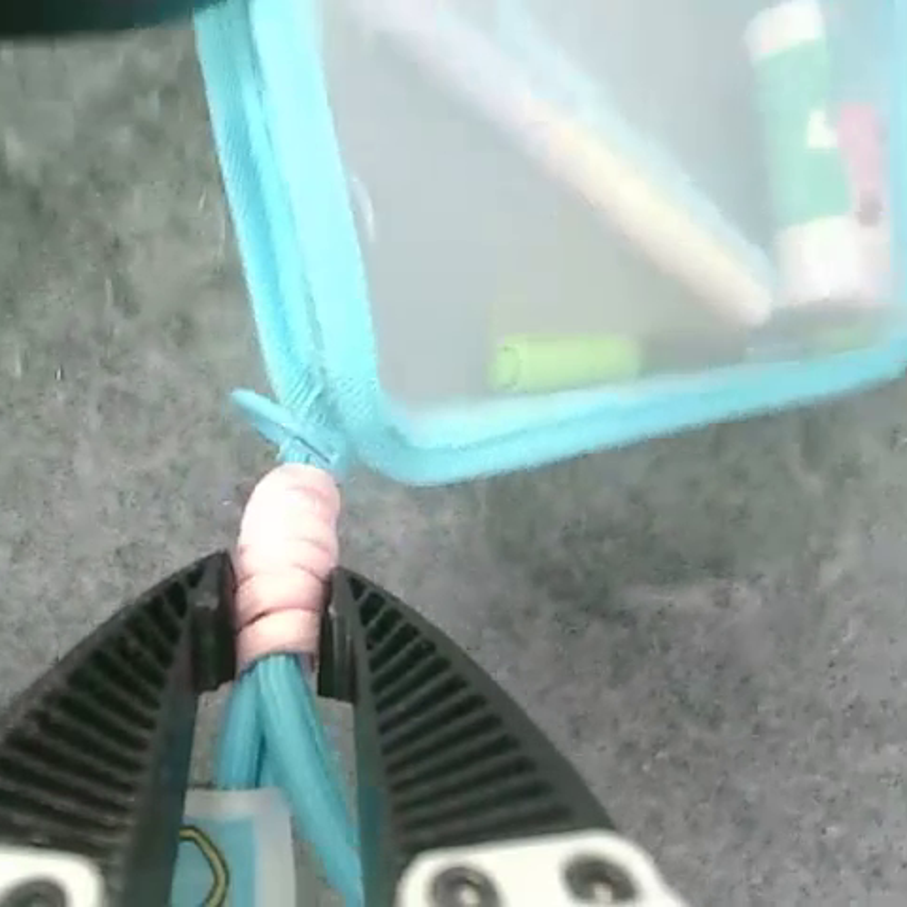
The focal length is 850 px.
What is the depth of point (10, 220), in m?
0.25
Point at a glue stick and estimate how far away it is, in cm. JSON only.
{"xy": [821, 259], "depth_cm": 27.2}
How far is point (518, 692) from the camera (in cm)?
27.0
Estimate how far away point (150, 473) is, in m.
0.26
